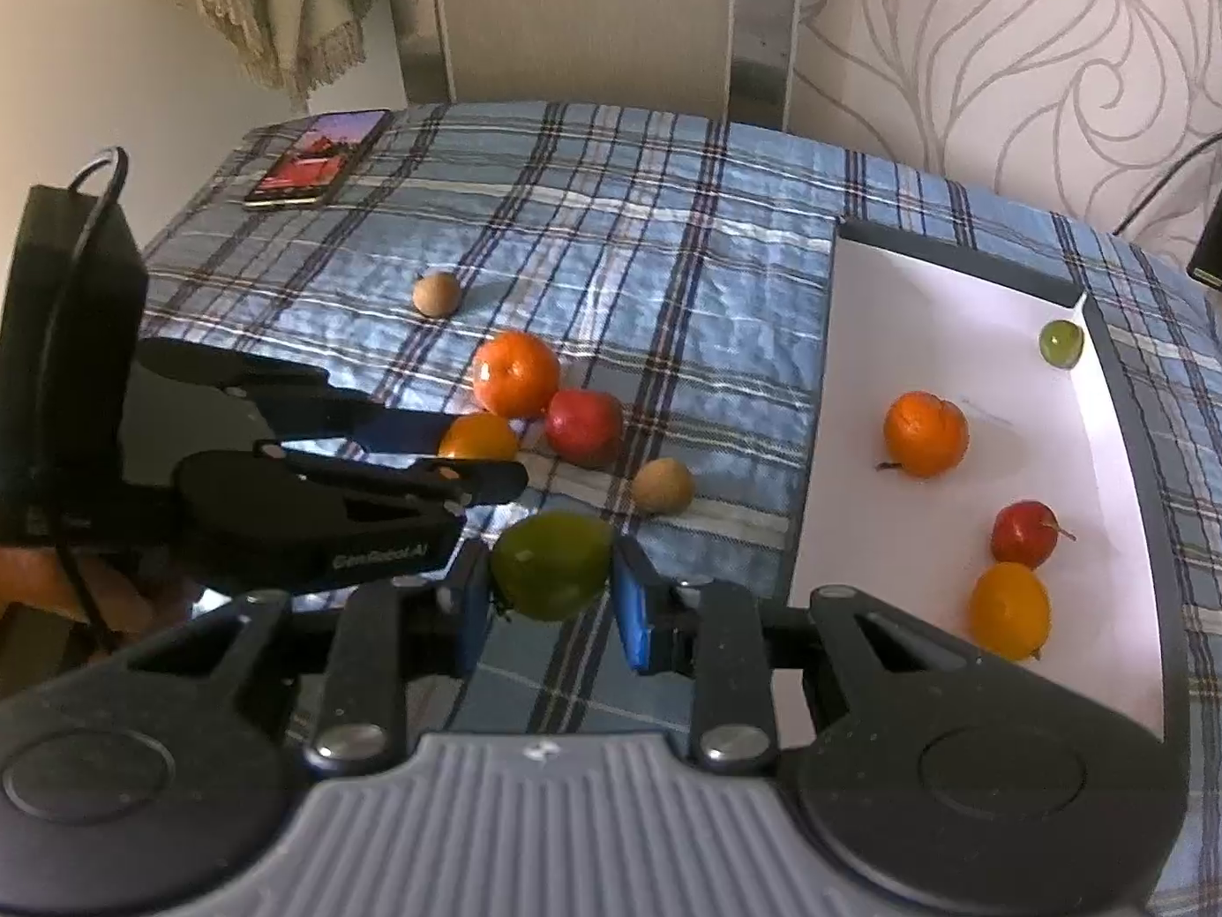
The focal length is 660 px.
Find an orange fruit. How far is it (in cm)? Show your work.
Pixel: (517, 371)
Endpoints: (473, 374), (559, 374)
Size in pixels = 559 - 473 = 86 px
Actual size ≈ 3.8 cm
Distance = focal length × actual size / size in pixels = 660 × 3.8 / 86 = 29.2 cm
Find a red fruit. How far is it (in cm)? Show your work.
Pixel: (581, 422)
Endpoints: (545, 422), (620, 432)
Size in pixels = √((620 - 545)² + (432 - 422)²) = 76 px
Actual size ≈ 3.1 cm
Distance = focal length × actual size / size in pixels = 660 × 3.1 / 76 = 26.9 cm
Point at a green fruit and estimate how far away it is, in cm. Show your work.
Pixel: (551, 558)
Endpoints: (542, 621), (556, 512)
Size in pixels = √((556 - 542)² + (621 - 512)²) = 110 px
Actual size ≈ 2.3 cm
Distance = focal length × actual size / size in pixels = 660 × 2.3 / 110 = 13.8 cm
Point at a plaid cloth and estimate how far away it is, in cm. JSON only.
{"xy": [664, 247], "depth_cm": 38.8}
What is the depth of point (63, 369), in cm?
11.2
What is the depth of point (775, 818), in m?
0.045
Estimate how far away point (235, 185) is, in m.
0.508
